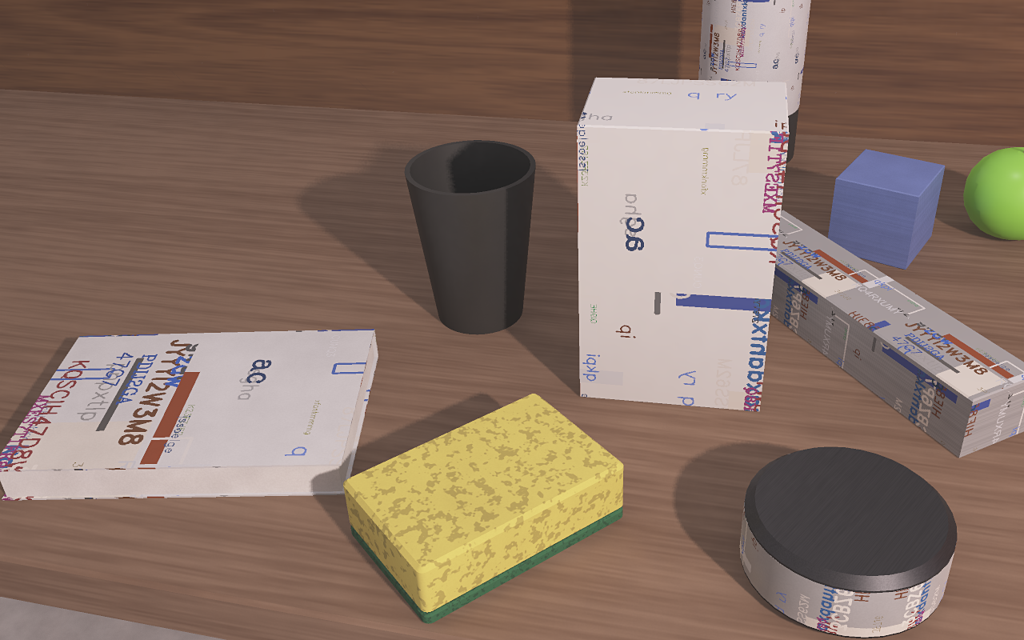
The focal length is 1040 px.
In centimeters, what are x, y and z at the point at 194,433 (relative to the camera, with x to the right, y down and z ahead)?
(-15.8, 5.6, 51.9)

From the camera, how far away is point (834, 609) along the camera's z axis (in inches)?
16.09

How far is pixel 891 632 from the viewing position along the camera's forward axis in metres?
0.41

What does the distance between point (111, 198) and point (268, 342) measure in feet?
0.96

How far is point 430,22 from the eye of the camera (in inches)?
40.44

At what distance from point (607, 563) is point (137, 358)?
0.29 meters

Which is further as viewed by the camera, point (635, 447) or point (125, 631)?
point (125, 631)

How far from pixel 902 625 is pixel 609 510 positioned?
0.13m

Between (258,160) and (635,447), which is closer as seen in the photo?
(635,447)

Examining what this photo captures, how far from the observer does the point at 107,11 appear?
1112 millimetres

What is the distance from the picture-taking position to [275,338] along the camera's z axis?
0.59 metres

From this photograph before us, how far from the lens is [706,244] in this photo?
49.6cm

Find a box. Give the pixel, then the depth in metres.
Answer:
[678,238], 0.497 metres

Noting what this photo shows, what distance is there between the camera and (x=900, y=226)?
64.4cm

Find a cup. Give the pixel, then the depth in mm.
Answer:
(474, 230), 569 mm

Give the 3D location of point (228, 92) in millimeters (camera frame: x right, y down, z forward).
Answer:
(-307, -246, 1129)

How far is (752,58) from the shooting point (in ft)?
2.42

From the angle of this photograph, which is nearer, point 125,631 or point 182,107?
point 182,107

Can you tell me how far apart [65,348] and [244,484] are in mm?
193
